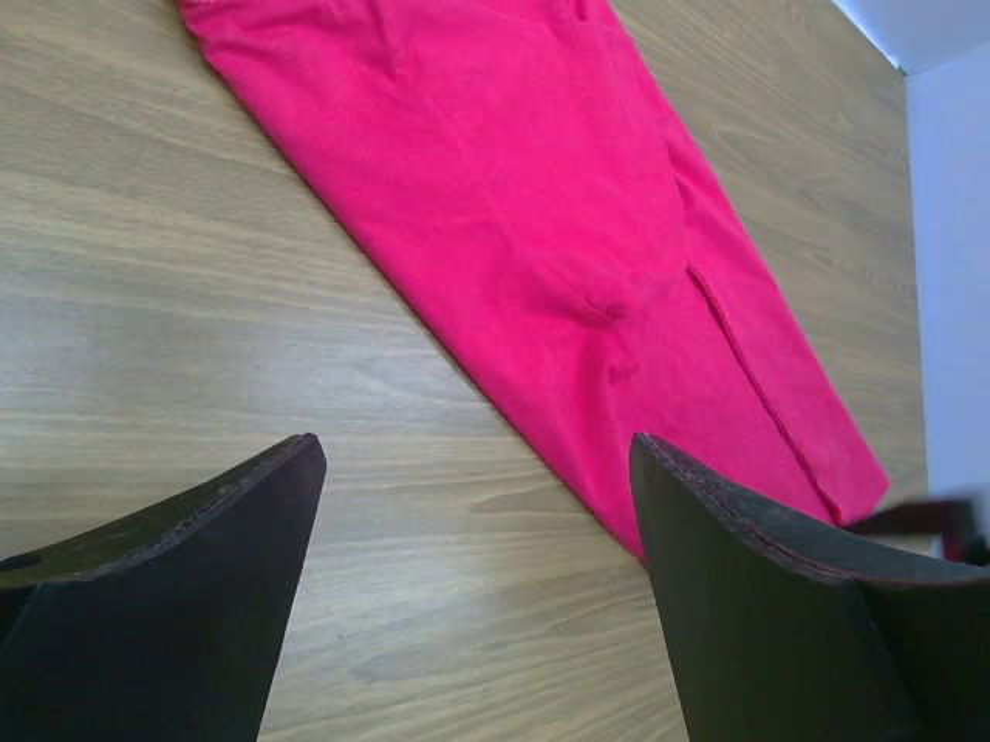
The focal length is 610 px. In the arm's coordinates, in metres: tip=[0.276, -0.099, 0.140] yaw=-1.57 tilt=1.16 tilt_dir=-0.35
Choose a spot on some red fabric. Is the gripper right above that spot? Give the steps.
Red fabric: at (497, 146)
Where the gripper would land: (293, 456)
Error right in the picture ~ 0.097 m
Error up in the picture ~ 0.165 m
Picture right, in the arm's axes = (cos(yaw), sin(yaw)) = (cos(-1.57), sin(-1.57)) = (0.001, -1.000)
Picture up, in the arm's axes = (-sin(yaw), cos(yaw)) = (1.000, 0.001)
Move = error right * picture right + error up * picture up = 0.097 * (0.001, -1.000) + 0.165 * (1.000, 0.001) = (0.165, -0.097) m
New position = tip + move = (0.276, -0.099) + (0.165, -0.097) = (0.441, -0.196) m
Distance to move = sqrt(0.165**2 + (-0.097)**2) = 0.191 m
Lined up (within 0.02 m)? 0.191 >= 0.02, so no
